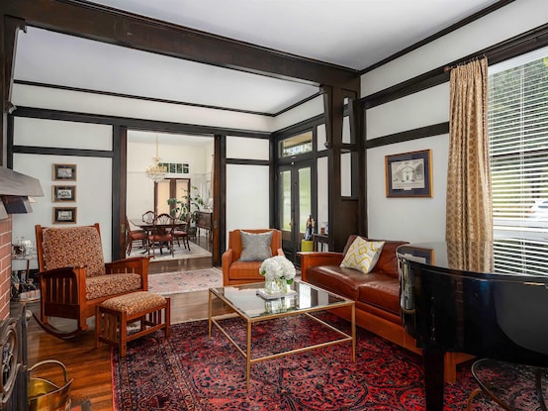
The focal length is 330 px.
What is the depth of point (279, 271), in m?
3.045
